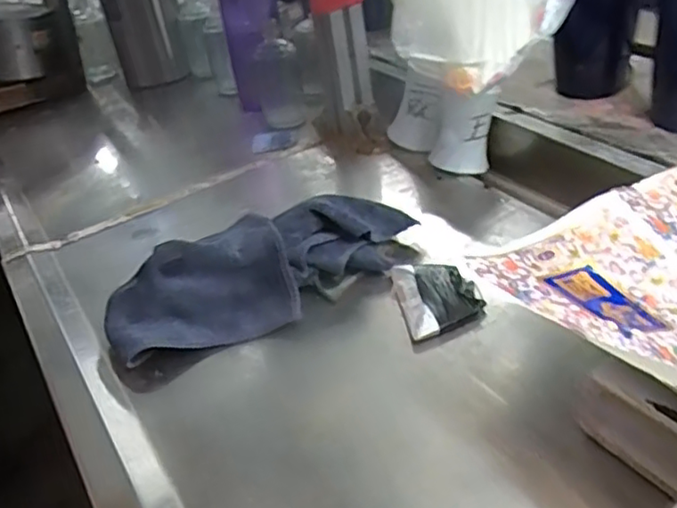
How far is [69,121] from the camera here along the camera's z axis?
94.4 cm

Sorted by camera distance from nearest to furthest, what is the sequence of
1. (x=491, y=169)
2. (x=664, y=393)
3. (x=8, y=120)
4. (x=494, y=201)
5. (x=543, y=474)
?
(x=664, y=393) < (x=543, y=474) < (x=494, y=201) < (x=491, y=169) < (x=8, y=120)

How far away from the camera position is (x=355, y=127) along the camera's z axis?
0.720m

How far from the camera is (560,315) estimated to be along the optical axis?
1.134ft

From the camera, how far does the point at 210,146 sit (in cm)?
78.2

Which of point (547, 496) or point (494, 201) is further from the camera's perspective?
point (494, 201)

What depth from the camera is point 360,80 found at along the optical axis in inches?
27.20

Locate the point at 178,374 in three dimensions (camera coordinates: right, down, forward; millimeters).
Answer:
(-119, 90, 473)

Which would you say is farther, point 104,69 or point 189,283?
point 104,69

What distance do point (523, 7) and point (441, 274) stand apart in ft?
0.682

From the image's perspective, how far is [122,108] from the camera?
3.080ft

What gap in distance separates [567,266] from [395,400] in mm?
140

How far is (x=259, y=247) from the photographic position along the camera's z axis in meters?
0.508

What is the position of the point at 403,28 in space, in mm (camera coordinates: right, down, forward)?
(41, -141, 400)

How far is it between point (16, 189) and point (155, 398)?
0.430 metres

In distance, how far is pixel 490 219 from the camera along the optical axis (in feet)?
1.904

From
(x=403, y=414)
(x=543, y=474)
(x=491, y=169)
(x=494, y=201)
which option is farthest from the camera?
(x=491, y=169)

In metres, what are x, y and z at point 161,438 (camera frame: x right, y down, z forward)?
(-0.119, 0.124, 0.430)

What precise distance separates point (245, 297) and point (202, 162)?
12.70 inches

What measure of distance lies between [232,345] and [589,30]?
476 millimetres

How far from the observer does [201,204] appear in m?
0.691

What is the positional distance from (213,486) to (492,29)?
0.347 metres

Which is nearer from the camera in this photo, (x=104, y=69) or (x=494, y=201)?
(x=494, y=201)
